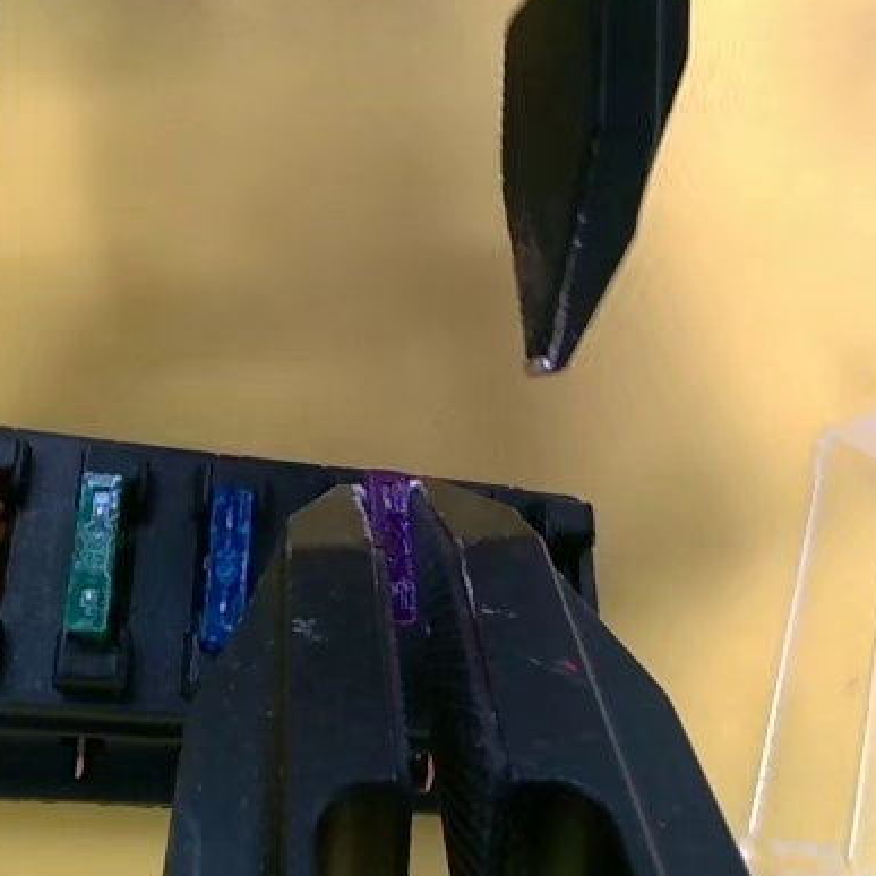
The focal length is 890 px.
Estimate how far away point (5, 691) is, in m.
0.108
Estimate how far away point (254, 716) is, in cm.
6.3
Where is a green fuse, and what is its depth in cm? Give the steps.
Location: (100, 490)
Opposite edges: (85, 638), (100, 474)
Apparent size = sqrt((100 - 85)**2 + (638 - 474)**2) = 165 px
Physical size ~ 2.2 cm
Distance = focal length * physical size / apparent size = 890 * 2.2 / 165 = 11.9 cm
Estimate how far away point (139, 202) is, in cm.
16.4
